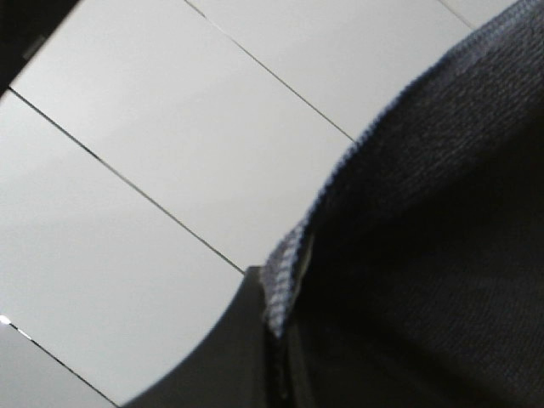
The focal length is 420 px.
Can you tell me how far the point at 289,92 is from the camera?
3.027 feet

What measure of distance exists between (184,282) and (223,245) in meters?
0.114

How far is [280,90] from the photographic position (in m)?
0.920

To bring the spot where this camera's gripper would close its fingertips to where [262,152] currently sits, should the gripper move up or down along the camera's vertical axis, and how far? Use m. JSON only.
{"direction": "up", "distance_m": 0.104}

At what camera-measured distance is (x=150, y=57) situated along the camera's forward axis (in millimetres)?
881

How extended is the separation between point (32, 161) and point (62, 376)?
440mm

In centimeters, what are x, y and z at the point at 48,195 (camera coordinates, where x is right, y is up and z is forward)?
(-45.0, -1.9, 86.0)

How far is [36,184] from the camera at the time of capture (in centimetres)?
85.8

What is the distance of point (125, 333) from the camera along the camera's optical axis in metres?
0.876

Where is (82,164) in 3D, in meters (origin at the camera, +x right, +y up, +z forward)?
(-0.384, 0.043, 0.866)

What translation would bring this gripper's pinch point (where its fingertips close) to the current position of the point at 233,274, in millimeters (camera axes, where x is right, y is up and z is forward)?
(-79, -161, 781)

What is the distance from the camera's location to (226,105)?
90.2 centimetres

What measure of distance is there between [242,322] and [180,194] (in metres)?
0.823

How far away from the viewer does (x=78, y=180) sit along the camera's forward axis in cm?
86.5

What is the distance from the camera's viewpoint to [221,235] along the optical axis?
35.47 inches

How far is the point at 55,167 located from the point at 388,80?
2.427ft

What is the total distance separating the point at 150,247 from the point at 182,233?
72mm

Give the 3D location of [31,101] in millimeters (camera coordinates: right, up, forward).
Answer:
(-481, 169, 855)

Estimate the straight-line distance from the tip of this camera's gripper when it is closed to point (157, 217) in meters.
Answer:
0.798

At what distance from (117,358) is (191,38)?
0.685 m

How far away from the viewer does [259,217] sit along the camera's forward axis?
35.96 inches

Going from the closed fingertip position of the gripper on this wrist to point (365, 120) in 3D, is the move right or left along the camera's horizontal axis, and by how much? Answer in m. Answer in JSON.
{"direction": "right", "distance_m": 0.215}
